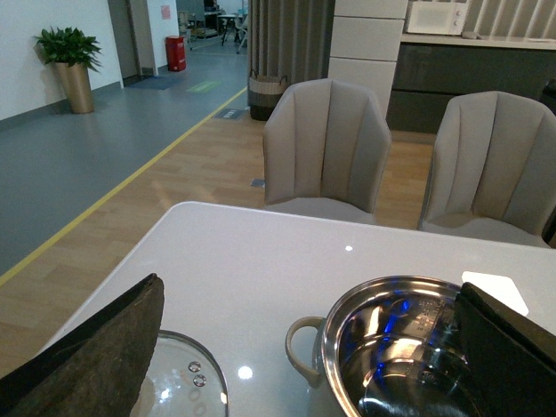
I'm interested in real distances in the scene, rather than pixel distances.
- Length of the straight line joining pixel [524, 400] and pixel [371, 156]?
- 1327 mm
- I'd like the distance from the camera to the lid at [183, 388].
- 449 mm
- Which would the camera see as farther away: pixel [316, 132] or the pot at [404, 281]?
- pixel [316, 132]
